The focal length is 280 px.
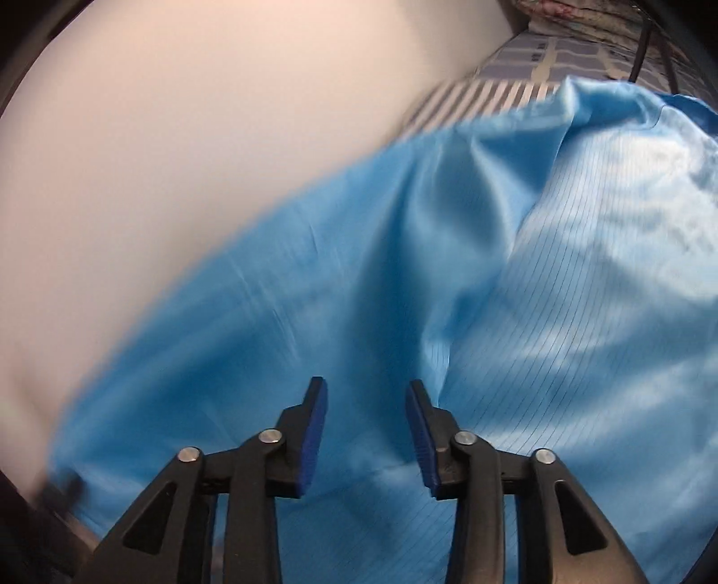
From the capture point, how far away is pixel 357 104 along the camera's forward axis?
0.231 metres

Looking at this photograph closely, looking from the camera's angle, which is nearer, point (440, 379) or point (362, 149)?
point (440, 379)

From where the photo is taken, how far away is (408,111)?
0.915ft

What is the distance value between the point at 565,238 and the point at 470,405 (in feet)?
0.472

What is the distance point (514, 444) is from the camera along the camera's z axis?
0.437ft

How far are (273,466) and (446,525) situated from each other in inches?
5.32

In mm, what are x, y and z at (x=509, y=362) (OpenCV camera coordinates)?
(95, 33, 156)

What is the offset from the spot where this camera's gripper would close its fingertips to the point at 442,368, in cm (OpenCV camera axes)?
(5.1, 0.0, 4.1)

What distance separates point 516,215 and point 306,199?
16.9 centimetres

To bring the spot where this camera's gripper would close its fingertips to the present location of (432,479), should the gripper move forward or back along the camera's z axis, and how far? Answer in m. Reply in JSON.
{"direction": "back", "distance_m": 0.065}

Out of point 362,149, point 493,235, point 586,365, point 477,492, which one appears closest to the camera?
point 477,492

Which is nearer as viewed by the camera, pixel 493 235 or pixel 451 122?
pixel 493 235

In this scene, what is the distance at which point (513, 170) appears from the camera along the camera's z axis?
0.189m

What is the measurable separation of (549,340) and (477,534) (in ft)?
0.493

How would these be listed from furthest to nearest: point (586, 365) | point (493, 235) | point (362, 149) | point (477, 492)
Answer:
1. point (362, 149)
2. point (493, 235)
3. point (586, 365)
4. point (477, 492)

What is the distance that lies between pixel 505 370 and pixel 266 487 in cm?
15.2

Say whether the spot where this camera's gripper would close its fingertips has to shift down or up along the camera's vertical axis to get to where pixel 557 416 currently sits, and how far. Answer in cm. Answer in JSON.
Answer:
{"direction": "down", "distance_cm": 2.8}

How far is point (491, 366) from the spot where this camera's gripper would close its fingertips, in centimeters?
8.8

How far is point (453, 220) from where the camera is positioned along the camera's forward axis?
18.8 cm

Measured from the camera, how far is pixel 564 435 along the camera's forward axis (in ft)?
0.393

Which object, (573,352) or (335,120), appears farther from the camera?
(335,120)

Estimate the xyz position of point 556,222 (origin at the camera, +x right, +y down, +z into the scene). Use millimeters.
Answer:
(154, -70, 170)

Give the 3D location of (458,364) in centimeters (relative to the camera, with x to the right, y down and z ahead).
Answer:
(6.4, 3.5, 17.0)

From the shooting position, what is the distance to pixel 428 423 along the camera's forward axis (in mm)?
79

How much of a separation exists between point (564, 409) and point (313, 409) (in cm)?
14.7

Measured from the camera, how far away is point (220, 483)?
0.059 metres

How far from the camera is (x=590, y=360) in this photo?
0.127 meters
